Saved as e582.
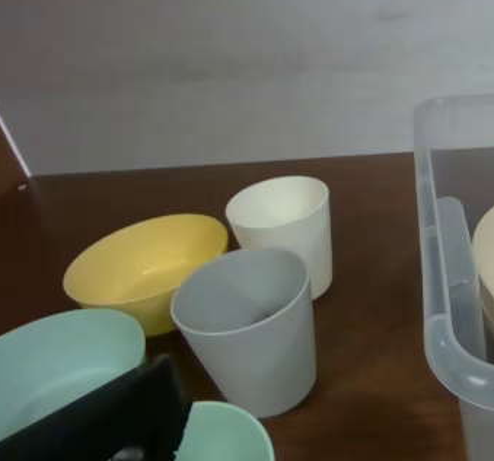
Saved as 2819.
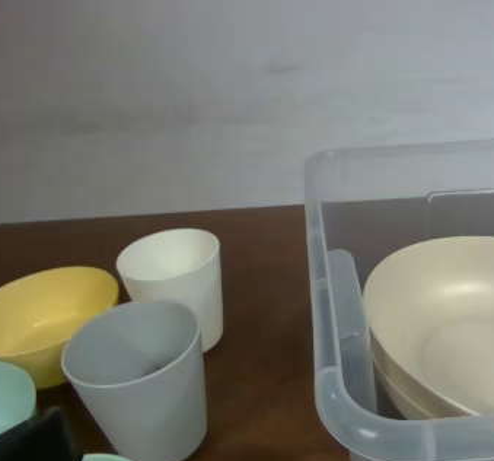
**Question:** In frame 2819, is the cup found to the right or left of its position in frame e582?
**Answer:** left

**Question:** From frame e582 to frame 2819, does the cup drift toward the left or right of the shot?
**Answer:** left

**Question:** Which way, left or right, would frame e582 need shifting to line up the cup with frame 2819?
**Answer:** left

